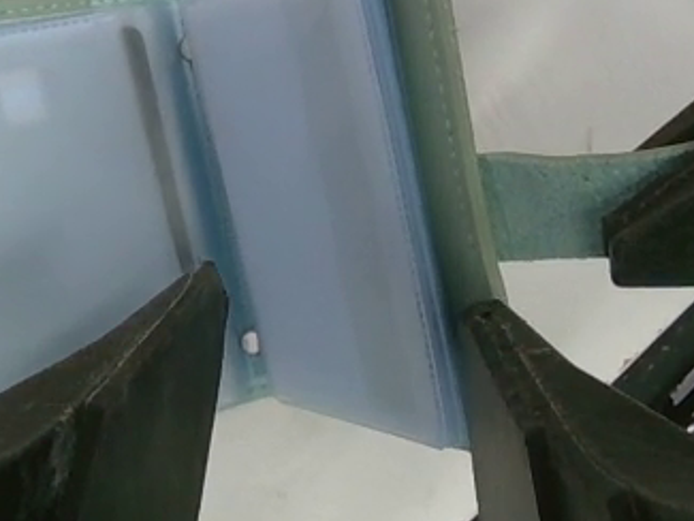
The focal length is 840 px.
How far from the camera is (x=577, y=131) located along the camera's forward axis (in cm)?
24.1

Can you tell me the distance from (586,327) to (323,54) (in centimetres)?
14.0

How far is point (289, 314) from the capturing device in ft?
0.611

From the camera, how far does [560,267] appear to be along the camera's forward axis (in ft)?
0.807

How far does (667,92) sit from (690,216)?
14.4cm

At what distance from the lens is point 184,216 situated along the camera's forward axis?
19.9 centimetres

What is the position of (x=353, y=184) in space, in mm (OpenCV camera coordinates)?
(1, -14, 156)

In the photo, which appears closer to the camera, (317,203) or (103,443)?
(103,443)

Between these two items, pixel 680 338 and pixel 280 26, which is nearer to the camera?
pixel 280 26

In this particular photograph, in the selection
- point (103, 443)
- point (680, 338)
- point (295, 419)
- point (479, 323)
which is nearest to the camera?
point (103, 443)

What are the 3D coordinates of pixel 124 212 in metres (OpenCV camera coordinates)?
(-0.051, -0.011, 0.194)

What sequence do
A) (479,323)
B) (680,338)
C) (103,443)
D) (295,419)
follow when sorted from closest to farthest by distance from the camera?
1. (103,443)
2. (479,323)
3. (295,419)
4. (680,338)

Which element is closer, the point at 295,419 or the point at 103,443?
the point at 103,443

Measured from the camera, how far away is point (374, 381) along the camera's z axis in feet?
0.556

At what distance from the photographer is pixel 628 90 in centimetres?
24.6

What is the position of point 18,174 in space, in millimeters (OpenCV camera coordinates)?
(-72, -19, 185)

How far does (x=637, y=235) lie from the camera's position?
130 mm

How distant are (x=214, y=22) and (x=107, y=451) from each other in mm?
114

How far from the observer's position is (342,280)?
167 mm

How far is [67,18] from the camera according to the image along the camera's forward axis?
18.4 cm

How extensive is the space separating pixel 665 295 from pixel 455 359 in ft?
0.446

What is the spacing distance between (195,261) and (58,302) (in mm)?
32
